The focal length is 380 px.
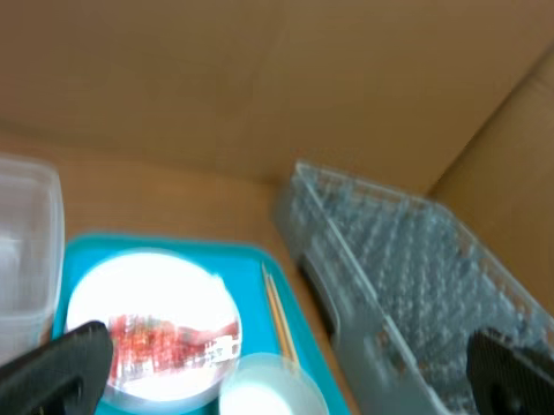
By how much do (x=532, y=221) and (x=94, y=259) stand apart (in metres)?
0.949

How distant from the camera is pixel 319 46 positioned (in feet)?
2.106

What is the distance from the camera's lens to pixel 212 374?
0.394 metres

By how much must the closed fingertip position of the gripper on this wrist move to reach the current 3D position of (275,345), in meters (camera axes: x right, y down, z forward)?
(-0.005, 0.143, 0.385)

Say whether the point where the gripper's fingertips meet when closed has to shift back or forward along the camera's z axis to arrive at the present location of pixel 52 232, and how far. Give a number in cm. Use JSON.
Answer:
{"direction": "forward", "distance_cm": 23.5}

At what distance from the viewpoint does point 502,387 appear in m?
0.079

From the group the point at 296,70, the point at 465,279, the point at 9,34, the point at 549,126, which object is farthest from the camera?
the point at 549,126

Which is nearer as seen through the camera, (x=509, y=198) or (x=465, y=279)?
(x=465, y=279)

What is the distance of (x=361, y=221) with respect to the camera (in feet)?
2.620

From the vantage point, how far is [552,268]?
33.18 inches

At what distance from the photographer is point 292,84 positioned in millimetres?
674

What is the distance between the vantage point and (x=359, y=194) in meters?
0.817

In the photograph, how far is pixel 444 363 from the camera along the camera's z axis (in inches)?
22.63

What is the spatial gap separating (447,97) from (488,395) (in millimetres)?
877

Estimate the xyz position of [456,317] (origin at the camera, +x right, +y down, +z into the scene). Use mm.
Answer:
(339, 209, 693)

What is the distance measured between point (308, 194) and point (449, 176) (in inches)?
24.58

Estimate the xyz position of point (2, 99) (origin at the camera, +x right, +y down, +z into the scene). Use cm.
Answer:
(-37.8, -14.9, 52.7)

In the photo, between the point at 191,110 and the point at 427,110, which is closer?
the point at 191,110

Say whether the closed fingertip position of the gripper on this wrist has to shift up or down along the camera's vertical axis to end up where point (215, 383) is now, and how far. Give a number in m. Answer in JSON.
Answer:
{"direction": "down", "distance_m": 0.145}

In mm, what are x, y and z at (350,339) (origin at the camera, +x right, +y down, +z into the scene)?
(101, 181, 509)

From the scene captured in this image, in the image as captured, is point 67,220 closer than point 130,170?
Yes

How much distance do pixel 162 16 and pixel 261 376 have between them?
488mm

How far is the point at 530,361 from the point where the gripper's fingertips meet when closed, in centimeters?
5.3

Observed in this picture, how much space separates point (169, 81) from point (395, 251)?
1.762ft

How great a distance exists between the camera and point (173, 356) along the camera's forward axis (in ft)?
1.259

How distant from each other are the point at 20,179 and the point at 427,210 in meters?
0.846

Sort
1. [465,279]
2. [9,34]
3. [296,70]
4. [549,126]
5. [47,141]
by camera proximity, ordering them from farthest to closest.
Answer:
[549,126]
[465,279]
[296,70]
[47,141]
[9,34]
